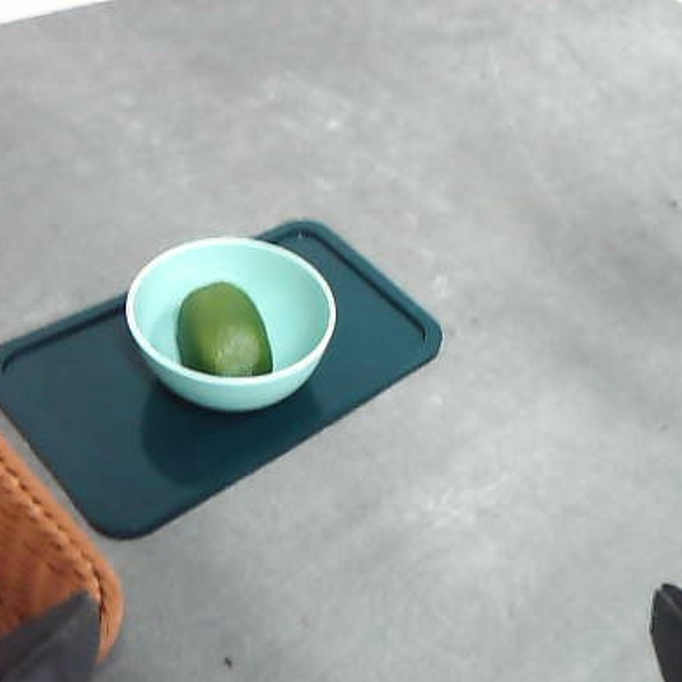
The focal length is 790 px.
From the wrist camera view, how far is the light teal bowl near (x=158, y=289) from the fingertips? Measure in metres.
0.408 meters
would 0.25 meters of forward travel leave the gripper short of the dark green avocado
yes
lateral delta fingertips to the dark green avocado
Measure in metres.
left: 0.093 meters
